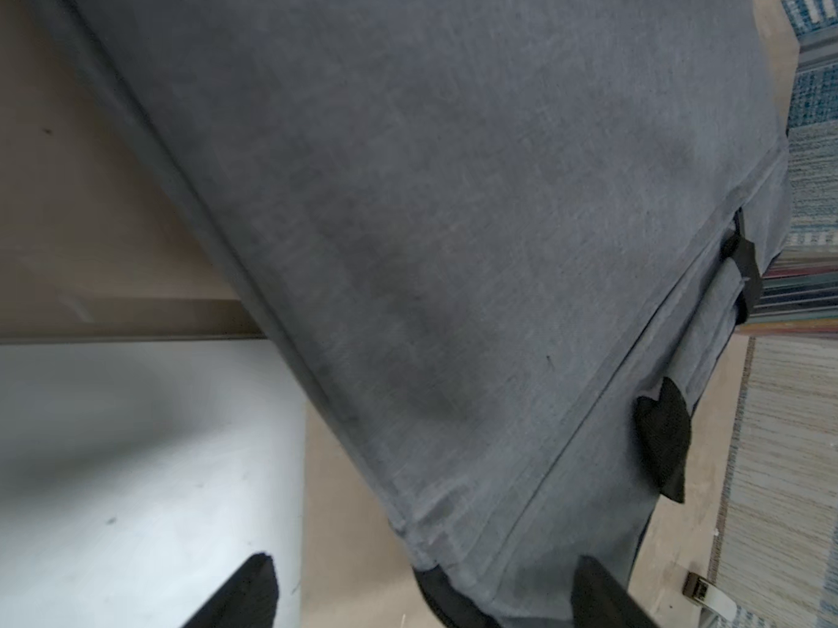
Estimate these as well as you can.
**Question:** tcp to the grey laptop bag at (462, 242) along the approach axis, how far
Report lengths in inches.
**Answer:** 2.2in

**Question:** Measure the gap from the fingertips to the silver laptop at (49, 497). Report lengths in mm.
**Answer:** 96mm

